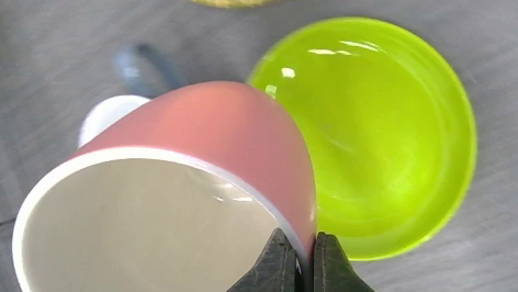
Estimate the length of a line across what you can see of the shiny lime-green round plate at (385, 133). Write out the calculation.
Actual span ≈ 14.6 cm
Edges: (325, 19), (430, 238)
Span in pixels = √((430 − 325)² + (238 − 19)²) = 243 px
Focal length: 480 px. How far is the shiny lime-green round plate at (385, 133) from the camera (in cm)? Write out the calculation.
Distance = focal length × actual span ÷ span in pixels = 480 × 14.6 ÷ 243 = 28.8 cm
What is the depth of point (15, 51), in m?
0.37
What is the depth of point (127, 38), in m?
0.34
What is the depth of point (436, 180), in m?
0.29
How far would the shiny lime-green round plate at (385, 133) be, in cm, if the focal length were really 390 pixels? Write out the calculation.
Distance = focal length × actual span ÷ span in pixels = 390 × 14.6 ÷ 243 = 23.4 cm
